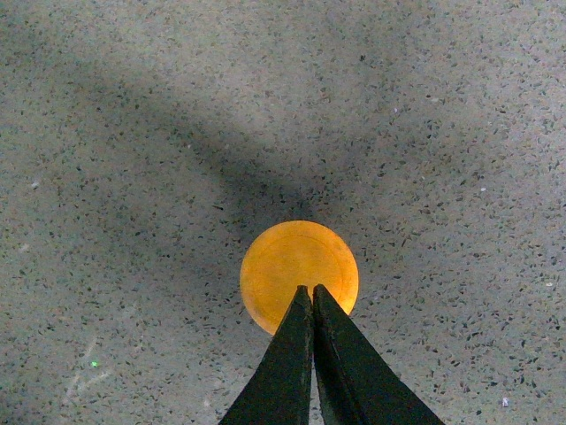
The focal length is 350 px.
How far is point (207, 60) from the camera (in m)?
0.20
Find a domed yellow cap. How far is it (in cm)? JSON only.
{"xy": [294, 254], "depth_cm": 10.6}
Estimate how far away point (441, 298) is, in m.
0.16
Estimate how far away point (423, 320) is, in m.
0.16
